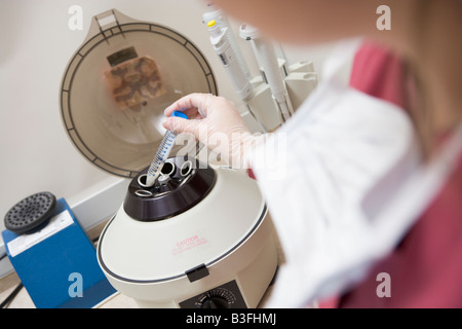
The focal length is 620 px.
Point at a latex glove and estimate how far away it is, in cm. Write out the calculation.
Pixel: (215, 126)
Edges: (175, 102), (251, 149)
Span in pixels = √((251 - 175)² + (149 - 102)²) = 89 px
Real span ≈ 12.9 cm
Distance = focal length · real span / span in pixels = 620 · 12.9 / 89 = 89.9 cm
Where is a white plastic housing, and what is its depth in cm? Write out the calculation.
Pixel: (192, 246)
Edges: (104, 270), (272, 227)
Span in pixels = √((272 - 104)² + (270 - 227)²) = 173 px
Real span ≈ 25.1 cm
Distance = focal length · real span / span in pixels = 620 · 25.1 / 173 = 90.0 cm
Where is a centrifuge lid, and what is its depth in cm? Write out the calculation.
Pixel: (126, 89)
Edges: (87, 157), (163, 28)
Span in pixels = √((163 - 87)² + (157 - 28)²) = 150 px
Real span ≈ 26.2 cm
Distance = focal length · real span / span in pixels = 620 · 26.2 / 150 = 108.3 cm
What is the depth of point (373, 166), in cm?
53.9
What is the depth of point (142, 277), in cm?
87.8
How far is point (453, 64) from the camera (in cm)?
53.4
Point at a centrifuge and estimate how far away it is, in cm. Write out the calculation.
Pixel: (188, 196)
Edges: (98, 15), (219, 305)
Span in pixels = √((219 - 98)² + (305 - 15)²) = 314 px
Real span ≈ 48.1 cm
Distance = focal length · real span / span in pixels = 620 · 48.1 / 314 = 95.0 cm
